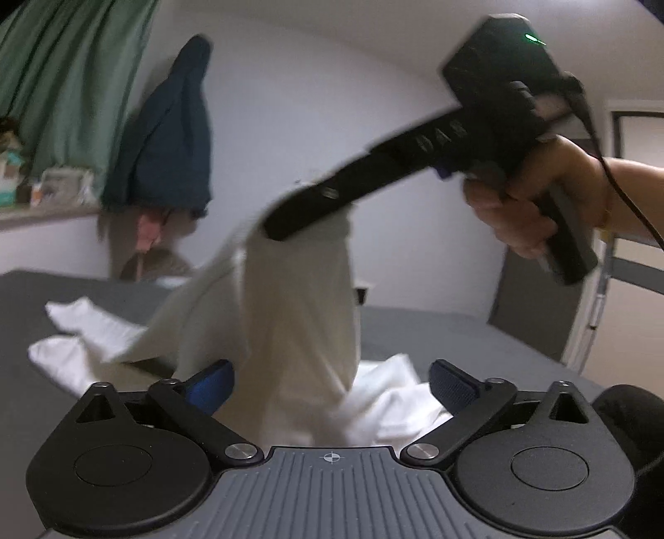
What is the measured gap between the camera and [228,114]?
1498 mm

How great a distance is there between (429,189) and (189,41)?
1.829m

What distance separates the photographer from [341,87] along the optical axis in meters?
1.670

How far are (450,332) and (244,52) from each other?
1.836m

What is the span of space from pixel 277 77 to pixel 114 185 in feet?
3.659

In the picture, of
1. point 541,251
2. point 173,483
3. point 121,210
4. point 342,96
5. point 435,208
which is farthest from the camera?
point 435,208

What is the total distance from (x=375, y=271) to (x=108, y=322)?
69.77 inches

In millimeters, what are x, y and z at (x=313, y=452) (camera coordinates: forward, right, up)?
(61, -4, -37)

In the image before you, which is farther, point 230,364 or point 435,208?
point 435,208

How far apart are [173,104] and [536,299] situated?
279.7cm

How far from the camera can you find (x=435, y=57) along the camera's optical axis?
61.07 inches

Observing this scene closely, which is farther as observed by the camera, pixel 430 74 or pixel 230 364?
pixel 430 74

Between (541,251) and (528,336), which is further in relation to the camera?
(528,336)

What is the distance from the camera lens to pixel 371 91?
1734mm

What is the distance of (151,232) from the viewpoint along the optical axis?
1.292 meters

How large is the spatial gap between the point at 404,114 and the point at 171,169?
60.86 inches

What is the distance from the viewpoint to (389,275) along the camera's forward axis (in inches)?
81.76

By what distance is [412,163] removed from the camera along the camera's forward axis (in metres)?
0.133

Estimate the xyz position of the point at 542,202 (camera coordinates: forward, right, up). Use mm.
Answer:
(145, 123, 48)

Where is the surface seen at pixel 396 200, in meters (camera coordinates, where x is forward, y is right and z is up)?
(1.990, 0.442, 0.565)

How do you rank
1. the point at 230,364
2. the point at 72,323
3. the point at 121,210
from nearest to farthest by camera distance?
1. the point at 230,364
2. the point at 72,323
3. the point at 121,210

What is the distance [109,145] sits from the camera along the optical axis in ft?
3.272

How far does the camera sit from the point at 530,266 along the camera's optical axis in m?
2.224
